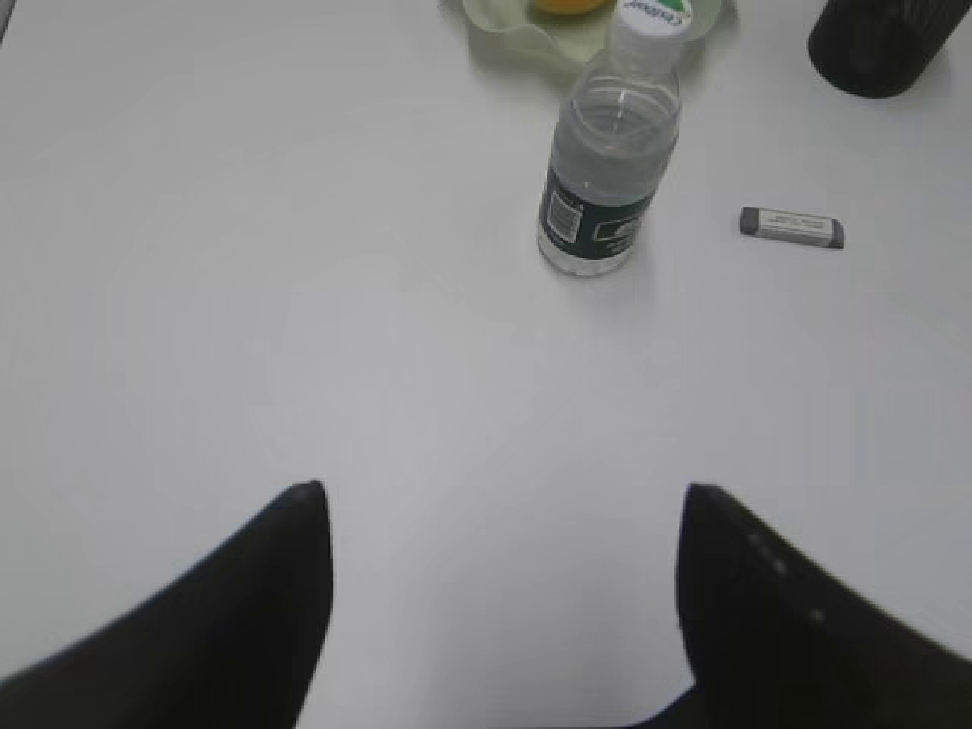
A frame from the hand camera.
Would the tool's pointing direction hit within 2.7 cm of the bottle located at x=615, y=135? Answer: No.
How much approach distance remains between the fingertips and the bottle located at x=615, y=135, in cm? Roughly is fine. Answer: Approximately 25 cm.
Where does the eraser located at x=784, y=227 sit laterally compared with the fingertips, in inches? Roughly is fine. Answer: Right by 7 in.
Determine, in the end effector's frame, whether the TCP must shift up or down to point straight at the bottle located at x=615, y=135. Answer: Up.
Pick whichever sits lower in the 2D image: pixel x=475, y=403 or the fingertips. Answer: The fingertips.
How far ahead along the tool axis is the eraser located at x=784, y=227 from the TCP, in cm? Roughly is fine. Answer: Approximately 35 cm.
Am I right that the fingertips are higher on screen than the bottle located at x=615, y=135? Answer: No.
